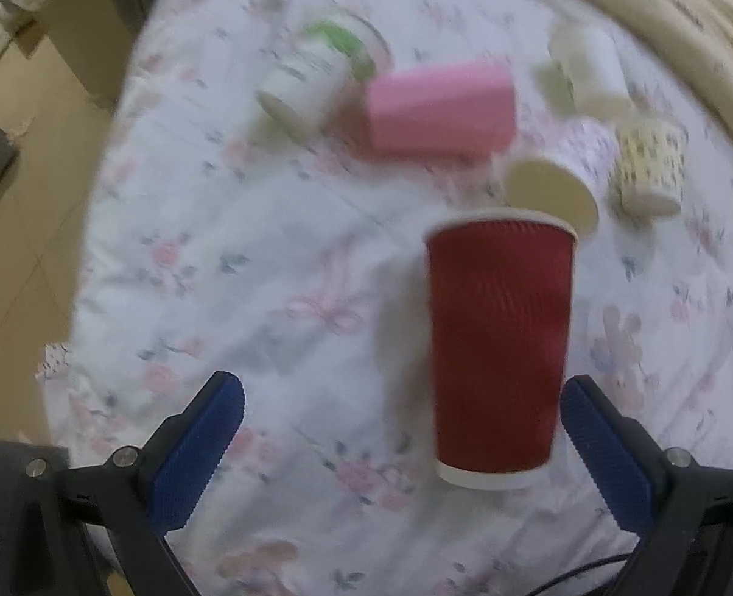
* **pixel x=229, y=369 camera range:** 8 inches
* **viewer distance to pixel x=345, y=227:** 9 inches
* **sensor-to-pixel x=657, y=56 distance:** 11 inches
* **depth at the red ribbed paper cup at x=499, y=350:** 6 inches
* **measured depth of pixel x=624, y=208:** 10 inches
